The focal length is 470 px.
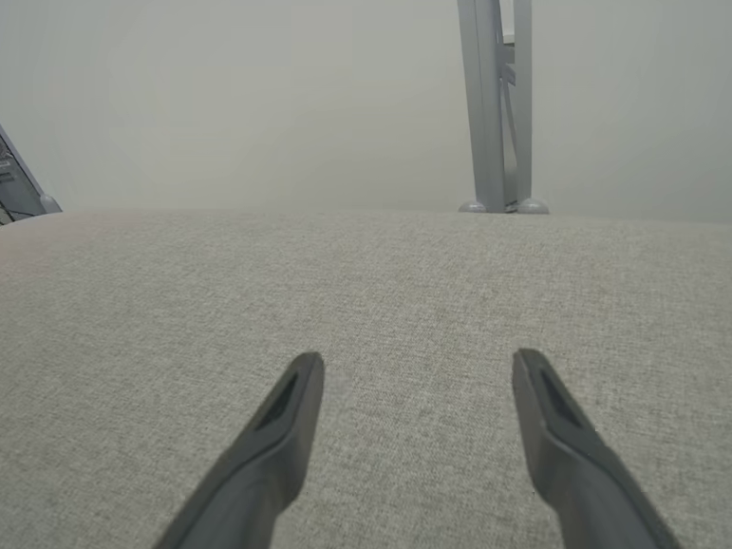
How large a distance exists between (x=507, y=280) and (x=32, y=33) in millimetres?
918

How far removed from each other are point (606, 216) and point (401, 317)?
0.43 metres

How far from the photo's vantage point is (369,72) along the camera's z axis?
1.915 ft

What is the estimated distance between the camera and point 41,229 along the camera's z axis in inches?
19.29

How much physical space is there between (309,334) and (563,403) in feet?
0.49

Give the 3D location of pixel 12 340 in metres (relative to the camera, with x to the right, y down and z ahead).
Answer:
(-0.201, 0.038, 0.280)

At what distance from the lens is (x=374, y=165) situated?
65.0cm

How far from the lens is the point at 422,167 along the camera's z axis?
618mm

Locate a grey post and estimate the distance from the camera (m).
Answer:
[494, 79], 0.526 m

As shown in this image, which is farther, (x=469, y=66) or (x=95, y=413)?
(x=469, y=66)

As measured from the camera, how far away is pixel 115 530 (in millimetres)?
151

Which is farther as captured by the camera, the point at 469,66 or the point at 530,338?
the point at 469,66

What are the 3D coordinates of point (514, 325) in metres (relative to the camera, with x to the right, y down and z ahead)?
(0.062, 0.021, 0.191)

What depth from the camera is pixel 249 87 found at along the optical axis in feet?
2.22

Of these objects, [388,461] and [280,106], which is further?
[280,106]

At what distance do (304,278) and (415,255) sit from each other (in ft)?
0.21

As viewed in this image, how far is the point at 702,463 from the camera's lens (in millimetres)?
122

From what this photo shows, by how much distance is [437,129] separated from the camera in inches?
22.88
